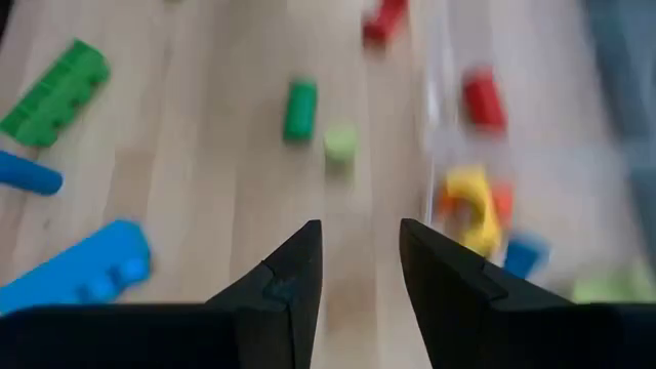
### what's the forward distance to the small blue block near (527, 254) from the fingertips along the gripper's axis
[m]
0.143 m

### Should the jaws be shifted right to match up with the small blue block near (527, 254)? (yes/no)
Yes

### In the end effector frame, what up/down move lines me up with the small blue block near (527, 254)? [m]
Down: 0.095 m

